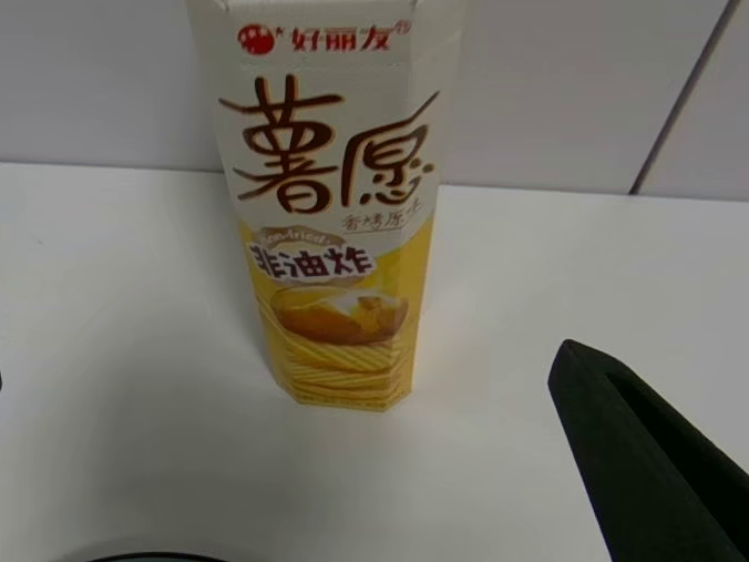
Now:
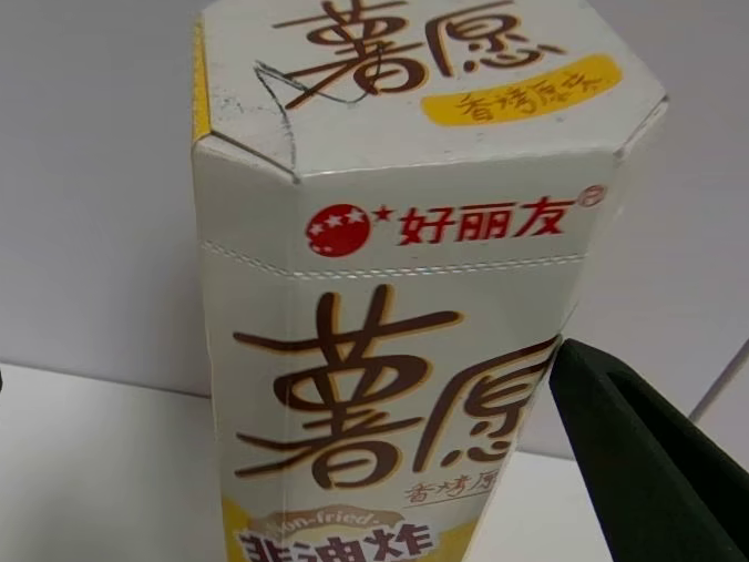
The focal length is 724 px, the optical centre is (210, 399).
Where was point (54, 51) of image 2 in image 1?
out of view
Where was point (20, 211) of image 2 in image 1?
[92, 27]
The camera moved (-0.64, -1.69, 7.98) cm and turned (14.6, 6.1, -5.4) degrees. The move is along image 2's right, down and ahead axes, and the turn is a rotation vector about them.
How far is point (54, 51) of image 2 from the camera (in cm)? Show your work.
In image 1: out of view, so can't triangulate
Estimated depth ~ 21.1 cm
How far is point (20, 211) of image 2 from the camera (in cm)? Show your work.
In image 1: (92, 27)
Lens distortion: small
Without the rotation = (92, 27) rotated by (-14.6, -6.1, 5.4) degrees = (51, 220)
Disparity in x = 51 - 20 = 31 px
Pixels from centre = 51 - 210 = -159 px
Depth = (focal length * move right - pixels from centre * move ahead) / disparity = (724 * (-0.64) - (-159) * 7.98) / 31 = (-463.36 - (-1268.82)) / 31 = 805.46 / 31 = 26.0 cm
